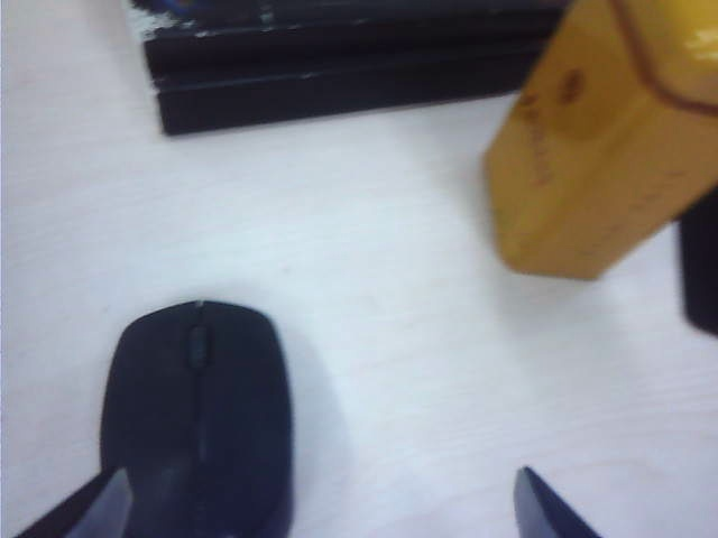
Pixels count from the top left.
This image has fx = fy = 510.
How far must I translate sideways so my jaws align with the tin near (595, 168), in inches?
right: 3.7
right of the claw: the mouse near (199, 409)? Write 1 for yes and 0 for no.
0
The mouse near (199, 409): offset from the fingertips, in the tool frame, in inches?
left: 1.8 / down: 1.5 / forward: 2.2
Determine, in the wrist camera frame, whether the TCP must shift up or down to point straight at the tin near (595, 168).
up
